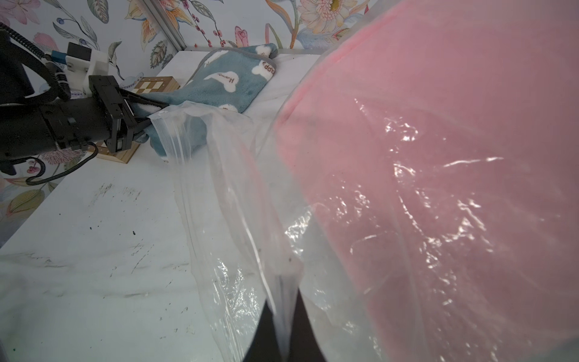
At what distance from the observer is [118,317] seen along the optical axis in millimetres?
294

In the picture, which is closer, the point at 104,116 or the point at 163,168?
the point at 104,116

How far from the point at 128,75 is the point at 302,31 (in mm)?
544

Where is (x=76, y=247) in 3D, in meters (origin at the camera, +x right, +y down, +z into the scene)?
(-0.389, 0.130, 0.381)

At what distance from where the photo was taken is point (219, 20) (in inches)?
21.96

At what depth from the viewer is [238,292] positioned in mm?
263

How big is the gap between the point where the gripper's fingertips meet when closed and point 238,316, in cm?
20.1

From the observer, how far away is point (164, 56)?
27.43 inches

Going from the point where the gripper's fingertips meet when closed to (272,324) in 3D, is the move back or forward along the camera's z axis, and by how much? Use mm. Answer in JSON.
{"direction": "back", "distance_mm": 29}

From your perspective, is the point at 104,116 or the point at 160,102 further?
the point at 160,102

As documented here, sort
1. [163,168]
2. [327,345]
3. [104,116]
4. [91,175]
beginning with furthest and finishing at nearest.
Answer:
[91,175] > [163,168] > [104,116] > [327,345]

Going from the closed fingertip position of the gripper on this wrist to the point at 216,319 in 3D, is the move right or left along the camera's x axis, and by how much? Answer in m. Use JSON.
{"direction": "left", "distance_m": 0.085}

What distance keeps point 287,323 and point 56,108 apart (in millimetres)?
343

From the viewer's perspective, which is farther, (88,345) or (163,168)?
(163,168)

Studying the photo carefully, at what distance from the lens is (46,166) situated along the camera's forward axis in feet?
1.70

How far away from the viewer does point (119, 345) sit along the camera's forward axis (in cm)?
27.5

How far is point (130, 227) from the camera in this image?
1.212 feet

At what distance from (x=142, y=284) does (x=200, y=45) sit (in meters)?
0.66

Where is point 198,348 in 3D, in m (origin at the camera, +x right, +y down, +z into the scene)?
(-0.103, 0.200, 0.248)

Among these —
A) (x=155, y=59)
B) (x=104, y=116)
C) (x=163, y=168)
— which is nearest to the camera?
(x=104, y=116)

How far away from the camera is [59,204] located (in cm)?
45.7

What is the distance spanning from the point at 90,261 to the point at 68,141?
22.8 centimetres

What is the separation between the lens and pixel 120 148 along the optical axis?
301 millimetres

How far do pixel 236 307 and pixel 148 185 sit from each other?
0.968 feet

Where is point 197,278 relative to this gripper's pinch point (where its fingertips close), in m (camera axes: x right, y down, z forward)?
(-0.122, 0.088, 0.192)

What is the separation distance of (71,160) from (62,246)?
0.899 ft

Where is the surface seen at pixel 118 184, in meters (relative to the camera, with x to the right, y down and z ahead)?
(-0.354, 0.022, 0.436)
